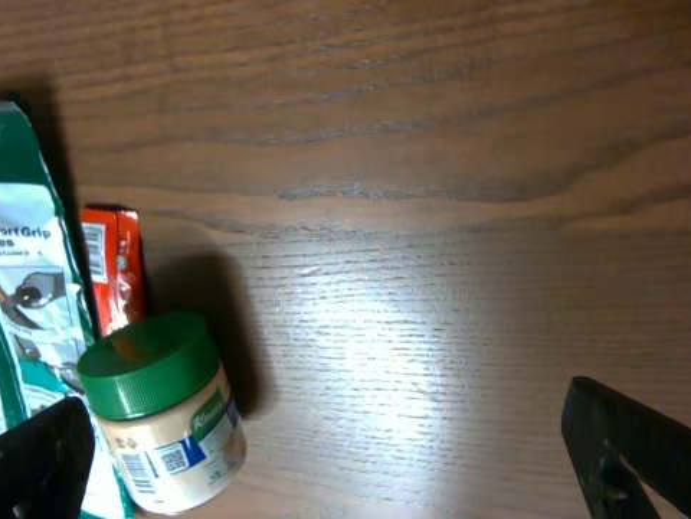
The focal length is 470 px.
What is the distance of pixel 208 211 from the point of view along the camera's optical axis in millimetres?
233

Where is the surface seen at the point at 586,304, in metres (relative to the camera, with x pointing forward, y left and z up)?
(0.212, -0.106, -0.020)

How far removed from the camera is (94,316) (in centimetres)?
26.7

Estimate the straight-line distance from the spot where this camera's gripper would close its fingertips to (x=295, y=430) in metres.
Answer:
0.19

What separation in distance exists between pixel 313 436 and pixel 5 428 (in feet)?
0.73

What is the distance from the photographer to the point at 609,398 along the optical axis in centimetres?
8.4

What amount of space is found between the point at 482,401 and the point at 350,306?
0.08m

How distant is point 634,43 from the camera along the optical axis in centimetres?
17.3

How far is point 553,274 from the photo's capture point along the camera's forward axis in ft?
0.69

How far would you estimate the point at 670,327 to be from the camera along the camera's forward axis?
209mm

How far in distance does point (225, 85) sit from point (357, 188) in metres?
0.08

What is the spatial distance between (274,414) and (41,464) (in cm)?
20.6

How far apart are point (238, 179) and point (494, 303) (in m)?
0.13

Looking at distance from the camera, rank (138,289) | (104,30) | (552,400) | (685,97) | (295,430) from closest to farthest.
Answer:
(685,97) → (104,30) → (552,400) → (138,289) → (295,430)

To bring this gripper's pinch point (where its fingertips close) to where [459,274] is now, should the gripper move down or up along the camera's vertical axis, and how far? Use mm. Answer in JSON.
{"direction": "up", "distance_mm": 28}

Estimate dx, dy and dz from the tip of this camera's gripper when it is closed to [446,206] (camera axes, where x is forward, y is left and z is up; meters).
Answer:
(0.114, -0.051, 0.058)

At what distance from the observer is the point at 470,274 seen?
218mm

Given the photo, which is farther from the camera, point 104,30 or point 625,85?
point 104,30

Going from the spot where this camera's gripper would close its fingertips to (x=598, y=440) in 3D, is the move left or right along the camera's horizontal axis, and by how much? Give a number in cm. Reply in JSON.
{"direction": "right", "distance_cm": 5.2}

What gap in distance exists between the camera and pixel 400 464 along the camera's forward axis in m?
0.27

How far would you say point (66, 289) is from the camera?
0.838 feet

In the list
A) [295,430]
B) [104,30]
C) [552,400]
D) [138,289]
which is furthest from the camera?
[295,430]

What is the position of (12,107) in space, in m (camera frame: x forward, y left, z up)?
(0.216, 0.163, 0.074)

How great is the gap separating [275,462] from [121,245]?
16.0 cm

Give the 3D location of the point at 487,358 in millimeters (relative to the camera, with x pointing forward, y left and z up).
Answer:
(232, -69, -48)

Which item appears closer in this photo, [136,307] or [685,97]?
[685,97]
